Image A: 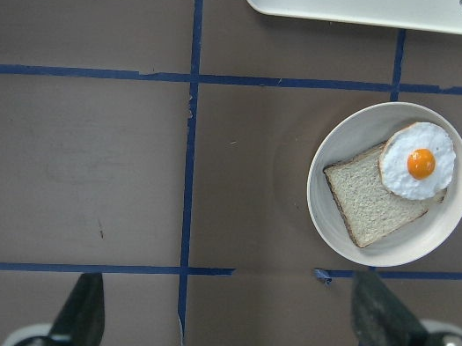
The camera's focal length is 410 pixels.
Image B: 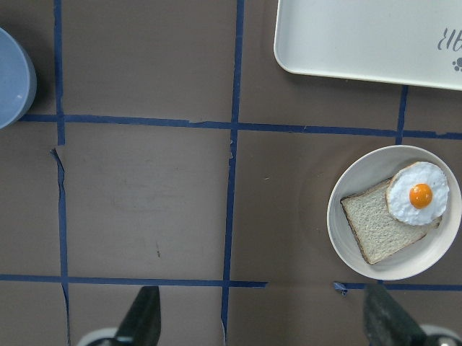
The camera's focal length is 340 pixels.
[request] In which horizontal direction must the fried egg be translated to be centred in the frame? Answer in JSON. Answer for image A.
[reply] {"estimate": "left"}
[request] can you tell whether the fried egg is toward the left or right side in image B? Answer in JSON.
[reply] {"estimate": "right"}
